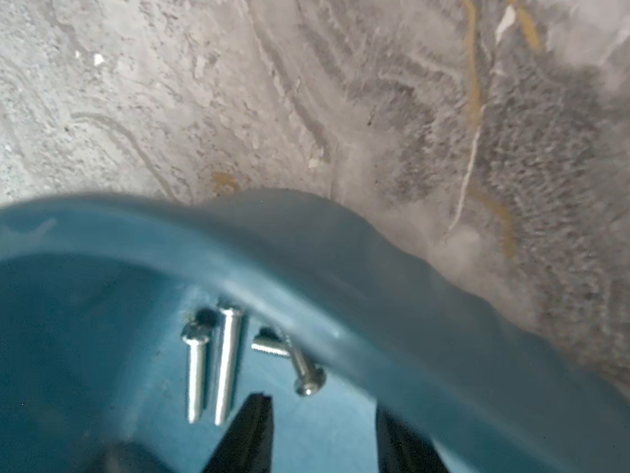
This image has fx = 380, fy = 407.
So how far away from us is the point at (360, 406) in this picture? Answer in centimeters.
Depth: 11.5 centimeters.
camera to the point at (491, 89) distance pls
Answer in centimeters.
8.3 centimeters.
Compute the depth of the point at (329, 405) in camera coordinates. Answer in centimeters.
Maybe 11.8 centimeters.
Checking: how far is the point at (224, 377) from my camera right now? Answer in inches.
Its depth is about 4.8 inches.
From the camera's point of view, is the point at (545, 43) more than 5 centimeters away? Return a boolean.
True
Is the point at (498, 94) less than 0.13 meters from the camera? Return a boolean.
True
